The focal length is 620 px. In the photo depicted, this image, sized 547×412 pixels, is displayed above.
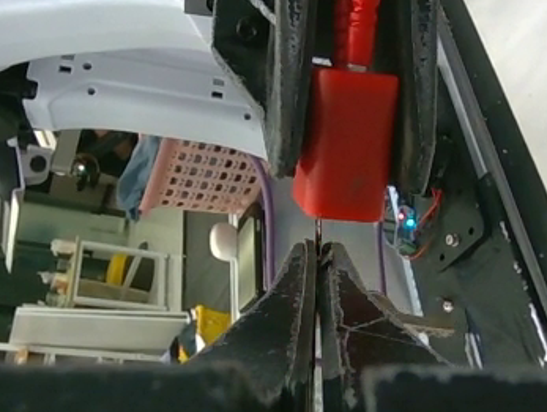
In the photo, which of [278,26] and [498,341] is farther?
[498,341]

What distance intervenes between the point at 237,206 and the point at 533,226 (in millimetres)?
587

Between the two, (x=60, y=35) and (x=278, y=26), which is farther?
(x=60, y=35)

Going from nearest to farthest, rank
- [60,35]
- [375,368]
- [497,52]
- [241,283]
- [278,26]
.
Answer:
1. [375,368]
2. [278,26]
3. [60,35]
4. [497,52]
5. [241,283]

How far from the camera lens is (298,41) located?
4.69 inches

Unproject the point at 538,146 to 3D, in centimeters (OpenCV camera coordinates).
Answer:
(19.4, -4.4, 43.4)

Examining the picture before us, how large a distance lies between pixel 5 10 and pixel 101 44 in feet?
0.167

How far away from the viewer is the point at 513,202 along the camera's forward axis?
0.451 meters

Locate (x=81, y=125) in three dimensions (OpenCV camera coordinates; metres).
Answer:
(-0.135, -0.057, 0.446)

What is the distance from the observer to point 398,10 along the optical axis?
0.122 m

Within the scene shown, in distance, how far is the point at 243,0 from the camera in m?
0.169

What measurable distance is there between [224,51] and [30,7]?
204 millimetres

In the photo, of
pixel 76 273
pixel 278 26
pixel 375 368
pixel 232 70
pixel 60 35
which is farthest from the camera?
pixel 76 273

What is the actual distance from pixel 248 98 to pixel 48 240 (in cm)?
496.6

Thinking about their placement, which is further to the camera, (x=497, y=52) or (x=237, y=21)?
(x=497, y=52)

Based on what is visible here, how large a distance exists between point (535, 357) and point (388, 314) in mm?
351

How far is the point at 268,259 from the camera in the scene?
840 mm

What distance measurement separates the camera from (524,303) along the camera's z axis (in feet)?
1.370

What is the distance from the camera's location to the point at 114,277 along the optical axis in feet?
15.412

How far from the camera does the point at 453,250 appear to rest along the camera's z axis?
0.490 meters

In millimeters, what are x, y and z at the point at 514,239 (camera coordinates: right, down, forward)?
(178, 24, 439)

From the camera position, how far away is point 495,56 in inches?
19.63

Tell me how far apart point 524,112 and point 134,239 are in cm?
467.7
